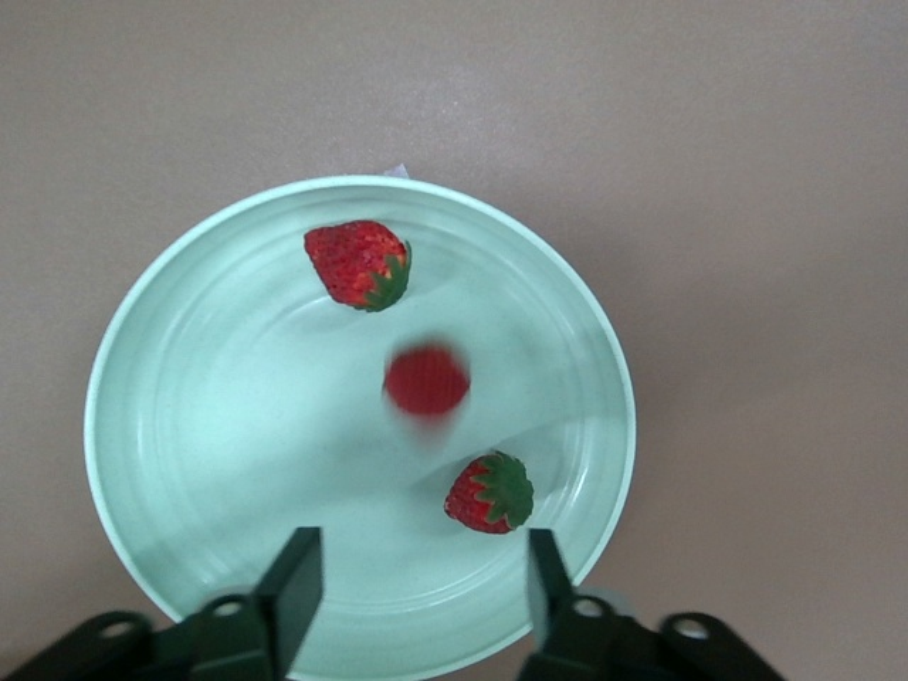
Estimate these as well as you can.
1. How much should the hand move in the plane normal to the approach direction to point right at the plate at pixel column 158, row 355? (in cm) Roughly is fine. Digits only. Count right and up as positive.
[-10, 6]
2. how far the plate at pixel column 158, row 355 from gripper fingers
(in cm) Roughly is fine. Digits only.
12
